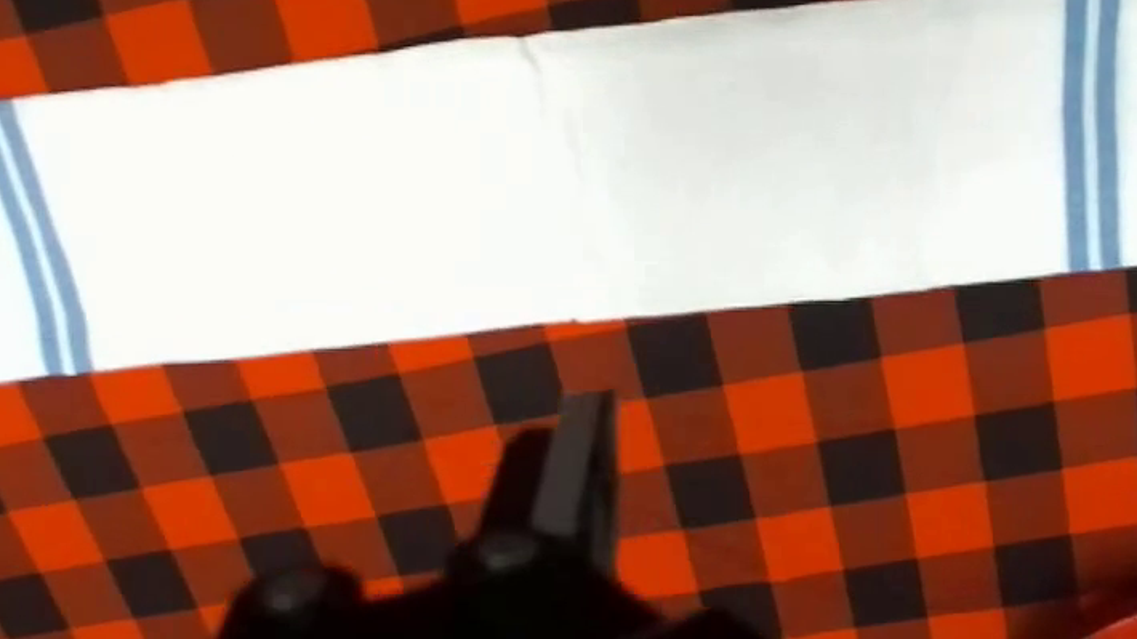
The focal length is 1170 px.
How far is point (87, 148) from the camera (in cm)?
56.0
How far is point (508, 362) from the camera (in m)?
0.595
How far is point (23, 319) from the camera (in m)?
0.600
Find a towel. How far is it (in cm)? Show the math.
Position in the image: (806, 154)
Edges: (561, 33), (590, 323)
Apparent size = sqrt((590 - 561)^2 + (323 - 33)^2) = 291 px
True size ≈ 14.2 cm
Distance from the camera = focal length * true size / apparent size = 1170 * 14.2 / 291 = 57.1 cm
